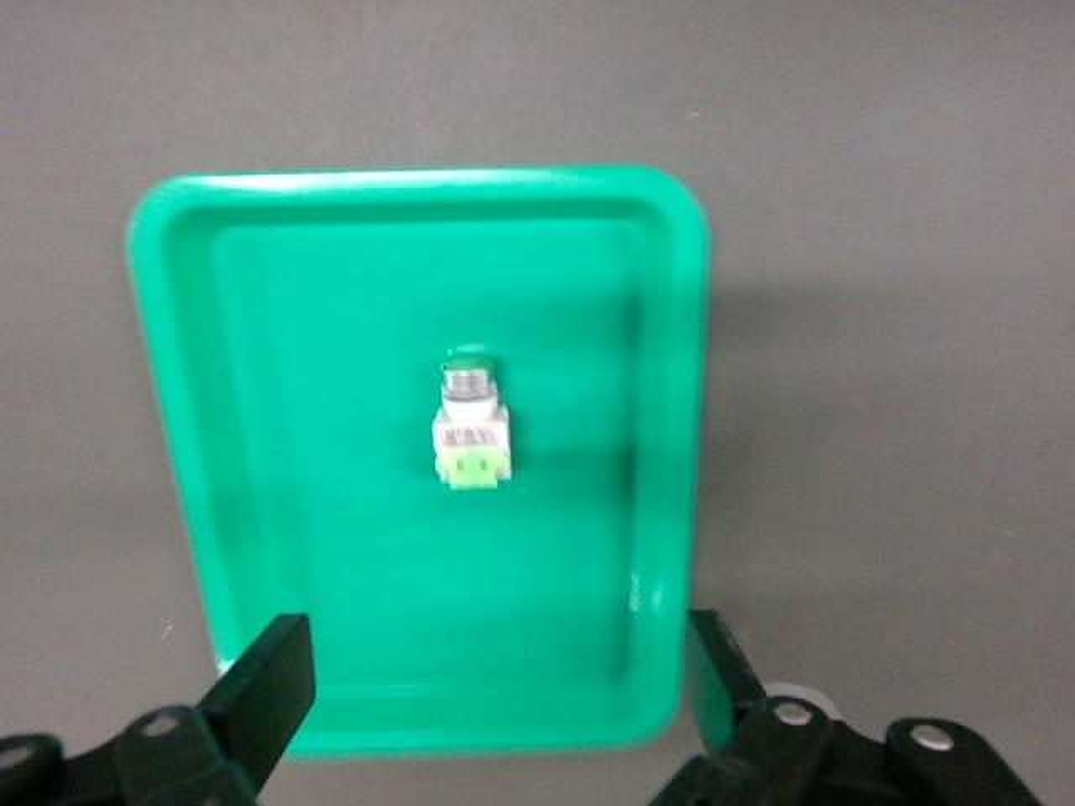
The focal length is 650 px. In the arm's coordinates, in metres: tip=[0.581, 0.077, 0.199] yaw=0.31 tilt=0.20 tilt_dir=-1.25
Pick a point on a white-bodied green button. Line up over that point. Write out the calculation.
White-bodied green button: pixel (469, 430)
Spot straight below the gripper: (521, 421)
Error right in the picture ≈ -0.025 m
Error up in the picture ≈ 0.005 m
Picture right, in the arm's axes = (cos(yaw), sin(yaw)) = (cos(0.31), sin(0.31)) = (0.952, 0.305)
Picture up, in the arm's axes = (-sin(yaw), cos(yaw)) = (-0.305, 0.952)
Move = error right * picture right + error up * picture up = -0.025 * (0.952, 0.305) + 0.005 * (-0.305, 0.952) = (-0.025, -0.003) m
New position = tip + move = (0.581, 0.077) + (-0.025, -0.003) = (0.556, 0.074) m
Distance to move = sqrt((-0.025)^2 + (-0.003)^2) = 0.025 m
Already lined up (within 0.02 m)? 0.025 >= 0.02, so no
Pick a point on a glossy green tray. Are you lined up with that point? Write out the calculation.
Glossy green tray: pixel (177, 435)
Spot straight below the gripper: (521, 421)
Error right in the picture ≈ -0.171 m
Error up in the picture ≈ 0.006 m (measured in the arm's xy plane; from this camera angle, the point appears below the landing spot)
Picture right, in the arm's axes = (cos(yaw), sin(yaw)) = (cos(0.31), sin(0.31)) = (0.952, 0.305)
Picture up, in the arm's axes = (-sin(yaw), cos(yaw)) = (-0.305, 0.952)
Move = error right * picture right + error up * picture up = -0.171 * (0.952, 0.305) + 0.006 * (-0.305, 0.952) = (-0.165, -0.046) m
New position = tip + move = (0.581, 0.077) + (-0.165, -0.046) = (0.416, 0.031) m
Distance to move = sqrt((-0.165)^2 + (-0.046)^2) = 0.171 m
Lined up (within 0.02 m)? 0.171 >= 0.02, so no
